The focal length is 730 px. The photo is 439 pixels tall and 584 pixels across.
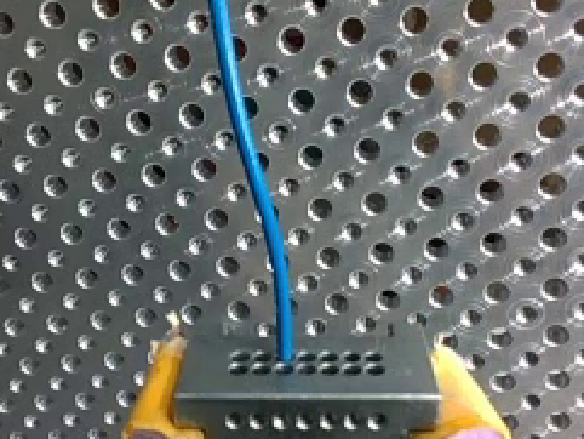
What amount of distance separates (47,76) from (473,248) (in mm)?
164

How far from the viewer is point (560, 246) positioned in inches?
10.15

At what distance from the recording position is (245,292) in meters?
0.286

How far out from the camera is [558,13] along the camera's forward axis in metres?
0.228

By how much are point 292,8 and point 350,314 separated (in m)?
0.115

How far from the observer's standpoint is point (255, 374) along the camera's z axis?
4.84 inches

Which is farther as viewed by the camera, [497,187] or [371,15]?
[497,187]

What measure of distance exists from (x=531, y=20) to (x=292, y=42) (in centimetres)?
7.6

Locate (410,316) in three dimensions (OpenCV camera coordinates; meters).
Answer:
(0.046, 0.037, 0.279)

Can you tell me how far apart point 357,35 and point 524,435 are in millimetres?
172

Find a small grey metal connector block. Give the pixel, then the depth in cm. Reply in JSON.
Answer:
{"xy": [306, 396], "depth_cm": 11.7}

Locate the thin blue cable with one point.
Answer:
[258, 185]

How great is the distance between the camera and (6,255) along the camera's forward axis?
0.298 meters

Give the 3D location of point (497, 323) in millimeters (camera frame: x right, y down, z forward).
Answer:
(78, 39, 273)

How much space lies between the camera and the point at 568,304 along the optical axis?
266 millimetres

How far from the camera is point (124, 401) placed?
32.2 centimetres

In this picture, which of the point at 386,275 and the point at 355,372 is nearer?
the point at 355,372

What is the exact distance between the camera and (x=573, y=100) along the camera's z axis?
0.779 ft

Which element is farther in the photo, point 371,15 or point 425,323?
point 425,323
